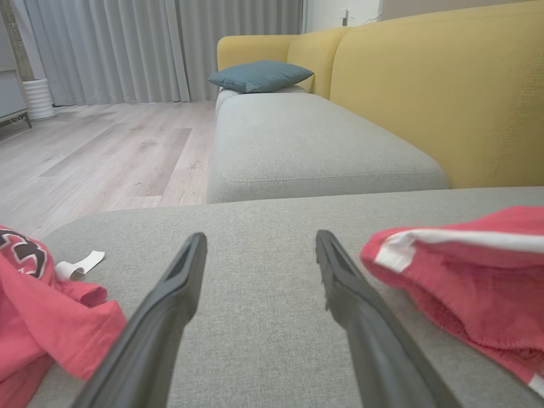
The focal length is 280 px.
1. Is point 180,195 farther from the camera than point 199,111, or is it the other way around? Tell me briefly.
I'd go with point 199,111.
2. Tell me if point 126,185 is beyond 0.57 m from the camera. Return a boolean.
true
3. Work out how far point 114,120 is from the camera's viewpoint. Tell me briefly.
2.59 m.
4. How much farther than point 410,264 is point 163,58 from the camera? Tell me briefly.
Depth difference is 3.06 m.
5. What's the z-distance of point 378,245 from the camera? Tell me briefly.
I'd estimate 0.21 m.
